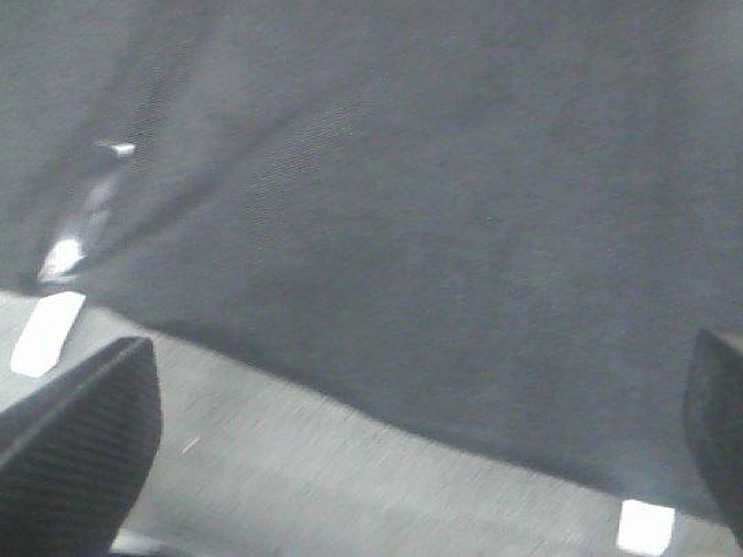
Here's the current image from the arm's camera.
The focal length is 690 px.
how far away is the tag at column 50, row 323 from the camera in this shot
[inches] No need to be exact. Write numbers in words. fifteen inches
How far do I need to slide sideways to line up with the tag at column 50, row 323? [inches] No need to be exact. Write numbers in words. eight inches to the left
